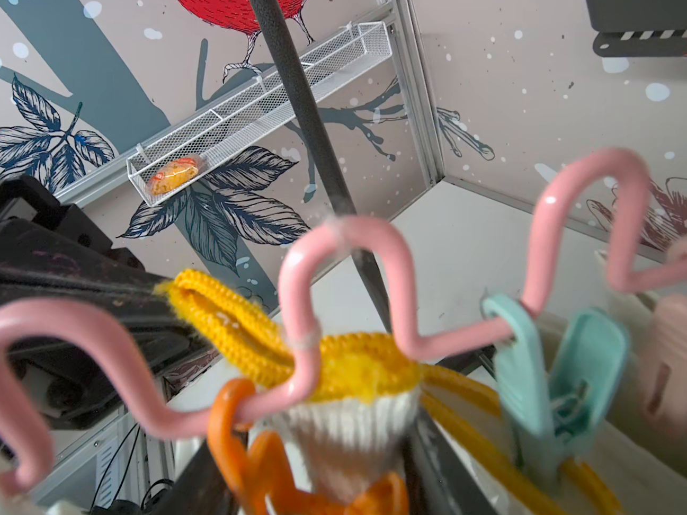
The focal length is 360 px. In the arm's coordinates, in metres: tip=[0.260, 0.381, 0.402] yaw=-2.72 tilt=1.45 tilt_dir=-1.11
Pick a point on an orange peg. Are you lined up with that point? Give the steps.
Orange peg: at (272, 479)
Spot straight below the gripper: (322, 418)
Offset right in the picture ≈ -0.006 m
Offset up in the picture ≈ -0.017 m
Picture right, in the arm's axes = (cos(yaw), sin(yaw)) = (cos(-2.72), sin(-2.72)) = (-0.912, -0.409)
Picture up, in the arm's axes = (-sin(yaw), cos(yaw)) = (0.409, -0.912)
Move = offset right × picture right + offset up × picture up = -0.006 × (-0.912, -0.409) + (-0.017) × (0.409, -0.912) = (-0.001, 0.018) m
New position = tip + move = (0.260, 0.381) + (-0.001, 0.018) = (0.259, 0.399) m
Distance to move = √((-0.001)² + 0.018²) = 0.018 m
Lined up (within 0.02 m)? 0.018 < 0.02, so yes
